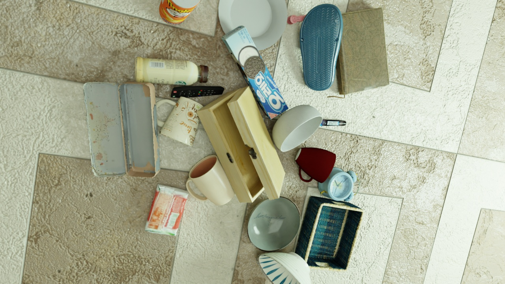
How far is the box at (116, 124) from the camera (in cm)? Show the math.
Edge pixels: (130, 82), (130, 176)
Actual size ~ 20.7 cm
Size in the image = 176 - 82 = 94 px
Focal length ~ 360 px
Distance = focal length * actual size / size in the image = 360 * 20.7 / 94 = 79.3 cm
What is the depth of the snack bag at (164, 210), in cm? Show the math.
Edge pixels: (173, 187), (160, 234)
Actual size ~ 11.8 cm
Size in the image = sqrt((173 - 160)**2 + (234 - 187)**2) = 49 px
Distance = focal length * actual size / size in the image = 360 * 11.8 / 49 = 86.7 cm
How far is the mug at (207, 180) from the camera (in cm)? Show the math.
Edge pixels: (200, 159), (222, 205)
Actual size ~ 12.4 cm
Size in the image = sqrt((222 - 200)**2 + (205 - 159)**2) = 51 px
Distance = focal length * actual size / size in the image = 360 * 12.4 / 51 = 87.5 cm
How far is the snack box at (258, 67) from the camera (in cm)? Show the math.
Edge pixels: (232, 30), (279, 114)
Actual size ~ 23.1 cm
Size in the image = sqrt((279 - 232)**2 + (114 - 30)**2) = 96 px
Distance = focal length * actual size / size in the image = 360 * 23.1 / 96 = 86.6 cm
